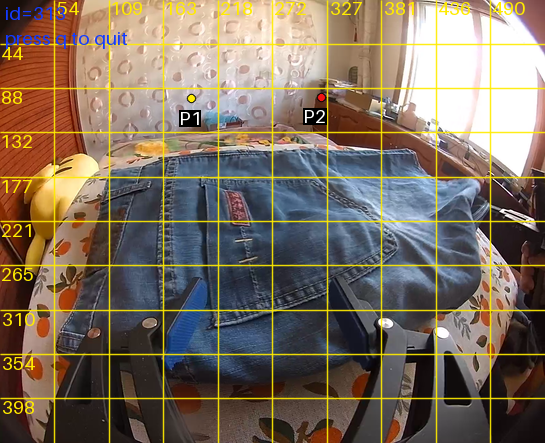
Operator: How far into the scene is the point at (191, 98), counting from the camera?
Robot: 149.7 cm
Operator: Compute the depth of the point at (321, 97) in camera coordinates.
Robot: 181.0 cm
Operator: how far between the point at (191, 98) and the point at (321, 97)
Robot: 127.9 cm
